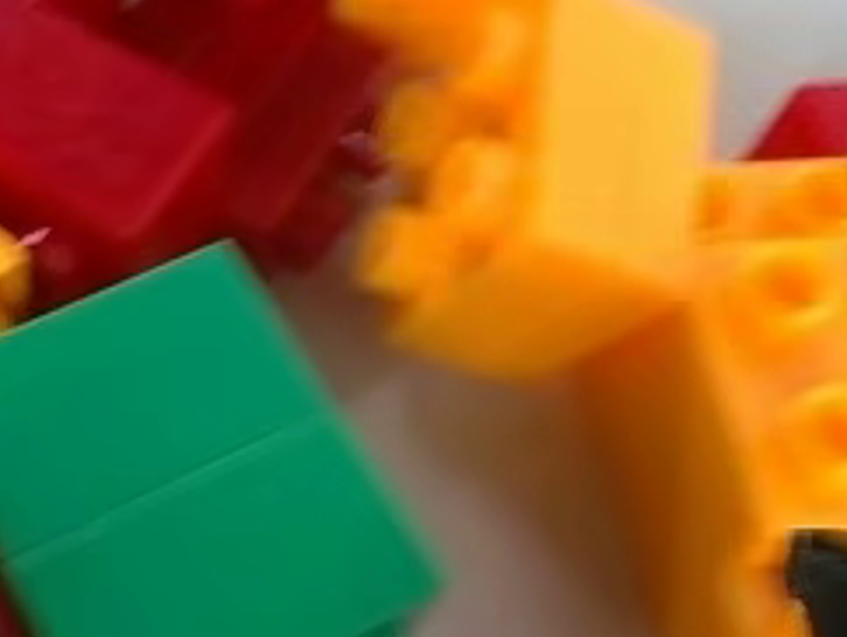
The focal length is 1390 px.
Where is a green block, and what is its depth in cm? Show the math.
Location: (180, 502)
Edges: (17, 606), (342, 420)
Span in the image = sqrt((342 - 17)^2 + (606 - 420)^2) = 374 px
True span: about 3.1 cm
Depth = focal length * true span / span in the image = 1390 * 3.1 / 374 = 11.5 cm
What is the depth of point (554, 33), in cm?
13.0
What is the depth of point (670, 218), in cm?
13.0
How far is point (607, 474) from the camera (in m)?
0.148
